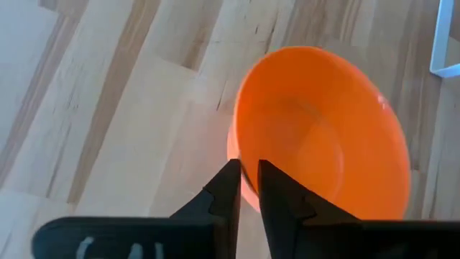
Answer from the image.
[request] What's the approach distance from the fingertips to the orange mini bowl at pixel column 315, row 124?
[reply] Close to 2.4 in.
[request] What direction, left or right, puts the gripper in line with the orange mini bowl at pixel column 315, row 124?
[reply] Going by the photo, right.
